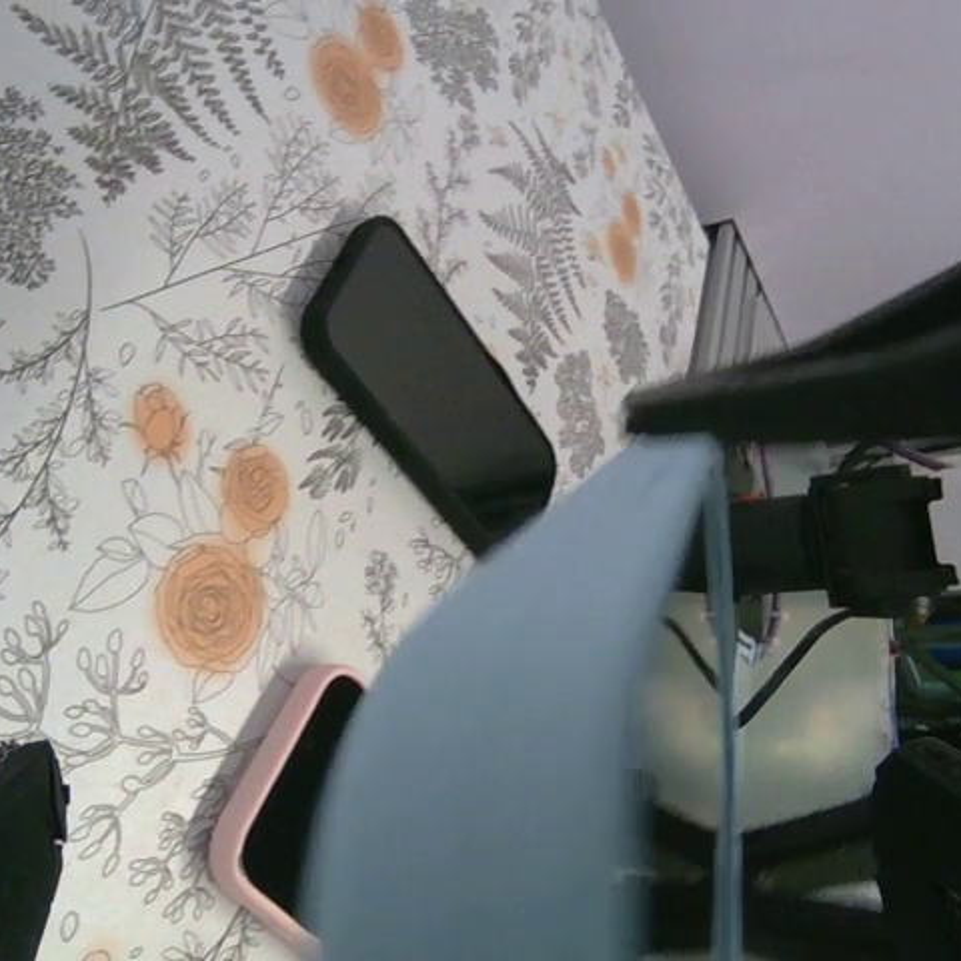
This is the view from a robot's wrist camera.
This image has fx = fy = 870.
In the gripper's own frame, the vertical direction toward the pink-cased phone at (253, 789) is down.
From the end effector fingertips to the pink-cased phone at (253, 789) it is 7 in.
